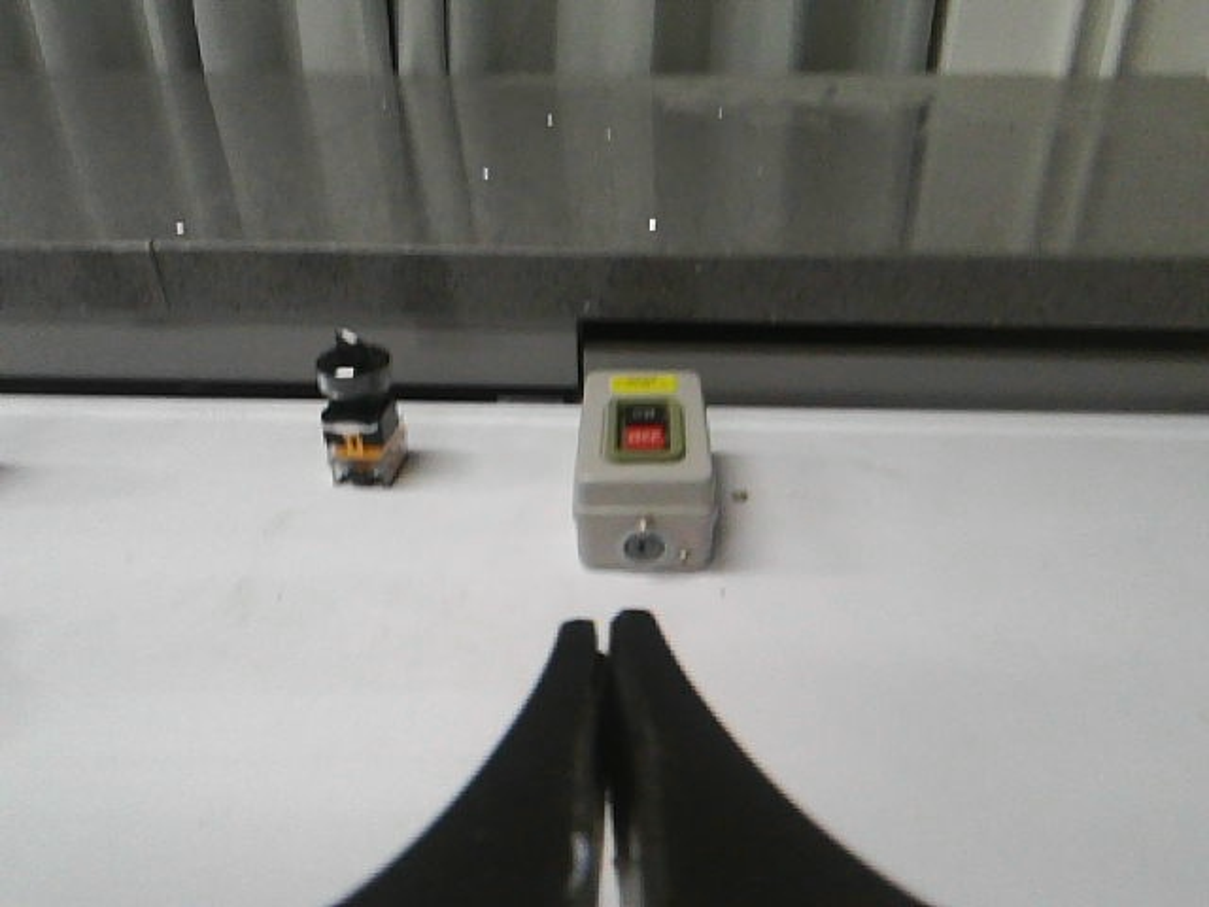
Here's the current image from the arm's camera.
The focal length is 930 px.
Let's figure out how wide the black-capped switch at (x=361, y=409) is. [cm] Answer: ~3.4 cm.
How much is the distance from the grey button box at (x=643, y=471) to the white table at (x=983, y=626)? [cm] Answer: ~14.6 cm.
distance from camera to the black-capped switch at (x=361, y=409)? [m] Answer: ~0.434 m.
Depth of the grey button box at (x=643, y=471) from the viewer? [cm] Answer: ~37.6 cm.
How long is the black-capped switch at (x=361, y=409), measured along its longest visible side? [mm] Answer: ~75 mm.
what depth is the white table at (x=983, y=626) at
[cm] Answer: ~36.7 cm.
